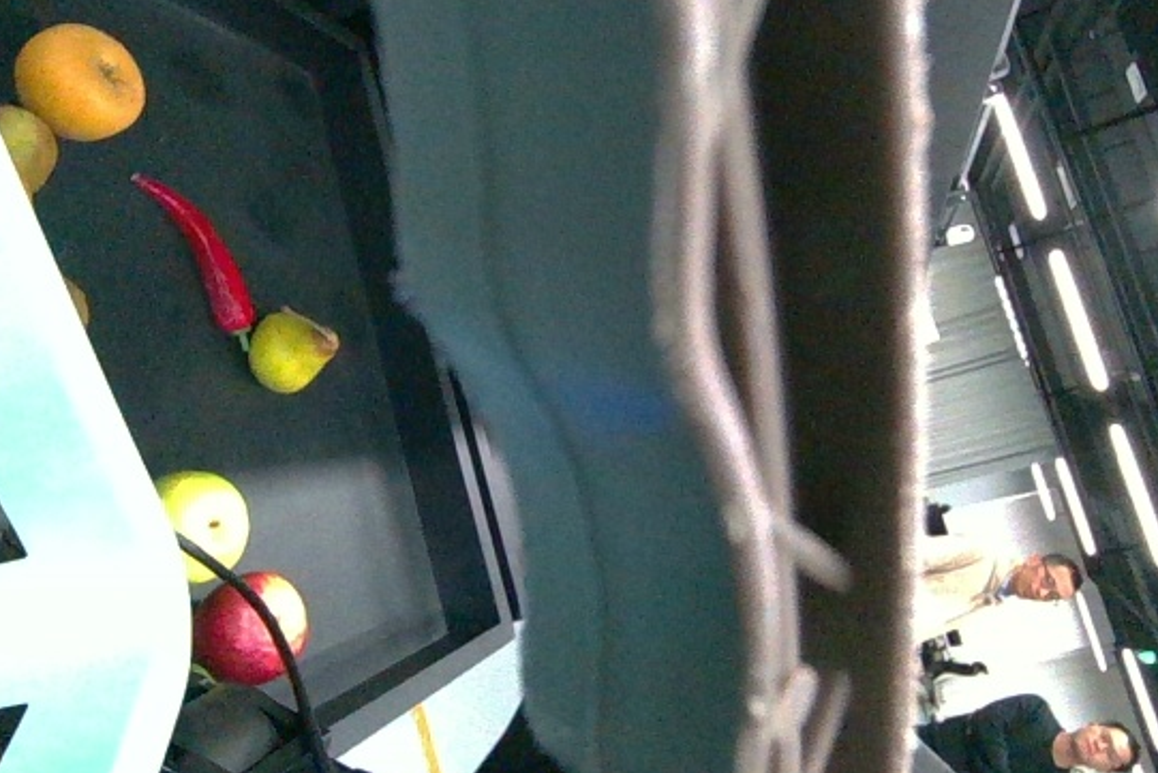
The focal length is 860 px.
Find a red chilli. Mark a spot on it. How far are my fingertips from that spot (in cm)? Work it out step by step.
Where the fingertips would meet: pixel (665, 548), depth ≈ 10.2 cm
Red chilli: pixel (230, 296), depth ≈ 71.0 cm
Forward = object depth − fingertip depth = 71.0 − 10.2 = 60.8 cm
Right of the fingertips ≈ -31.0 cm
Down from the fingertips ≈ -8.1 cm
Total distance = √(forward² + right² + down²) = √(60.8² + (-31.0)² + (-8.1)²) = 68.7 cm
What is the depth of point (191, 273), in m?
0.705
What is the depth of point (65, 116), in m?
0.585
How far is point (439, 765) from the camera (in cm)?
6.4
